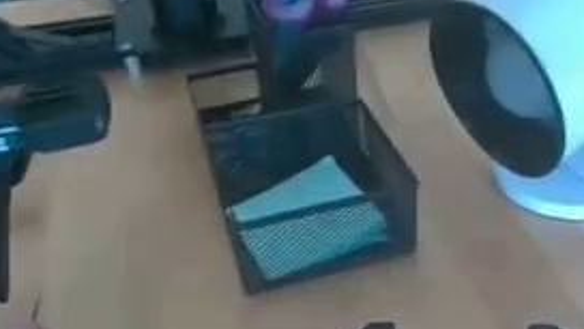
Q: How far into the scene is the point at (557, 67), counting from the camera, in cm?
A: 32.6 centimetres.
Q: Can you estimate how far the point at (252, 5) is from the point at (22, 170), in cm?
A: 21.0 centimetres.
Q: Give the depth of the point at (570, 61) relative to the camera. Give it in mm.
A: 328 millimetres.
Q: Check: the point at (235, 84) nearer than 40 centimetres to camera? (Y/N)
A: N.
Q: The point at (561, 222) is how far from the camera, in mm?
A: 409 millimetres.
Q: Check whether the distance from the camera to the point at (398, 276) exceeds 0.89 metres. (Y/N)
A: N.
